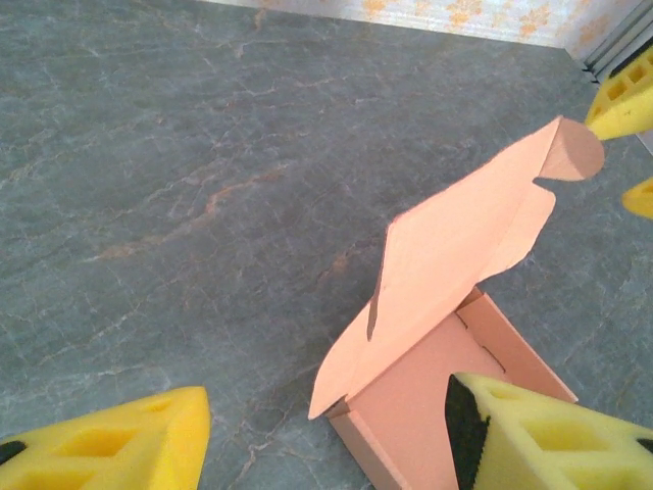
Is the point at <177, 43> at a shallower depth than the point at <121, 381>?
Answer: No
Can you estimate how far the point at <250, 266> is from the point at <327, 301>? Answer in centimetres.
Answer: ~6.5 cm
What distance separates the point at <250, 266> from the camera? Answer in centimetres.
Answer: ~30.7 cm
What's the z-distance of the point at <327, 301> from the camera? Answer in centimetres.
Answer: ~31.3 cm
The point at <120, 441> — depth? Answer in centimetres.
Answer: ~6.9 cm
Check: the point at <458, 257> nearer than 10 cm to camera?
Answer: No
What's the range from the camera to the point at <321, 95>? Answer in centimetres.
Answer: ~43.2 cm
